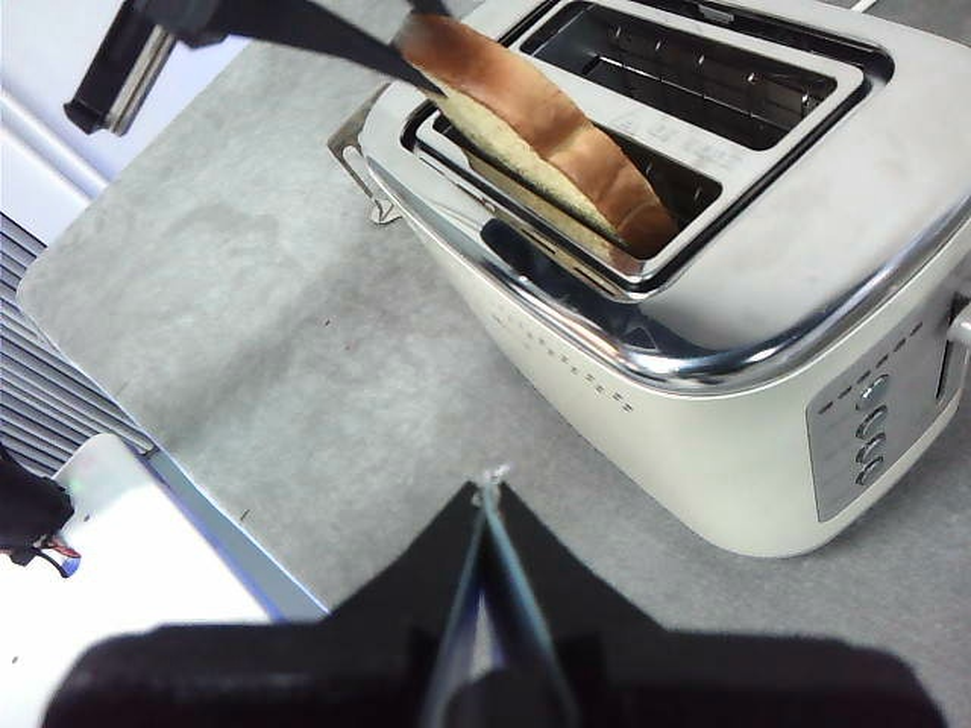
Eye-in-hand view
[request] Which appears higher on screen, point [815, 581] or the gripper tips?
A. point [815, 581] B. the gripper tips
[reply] B
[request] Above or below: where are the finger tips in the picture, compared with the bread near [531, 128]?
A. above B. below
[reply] B
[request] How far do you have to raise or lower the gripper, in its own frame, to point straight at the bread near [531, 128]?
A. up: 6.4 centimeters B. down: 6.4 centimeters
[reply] A
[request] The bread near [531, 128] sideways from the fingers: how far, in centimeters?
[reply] right: 1.1 centimeters
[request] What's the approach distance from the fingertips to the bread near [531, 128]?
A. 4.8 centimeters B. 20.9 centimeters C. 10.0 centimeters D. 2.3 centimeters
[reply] C
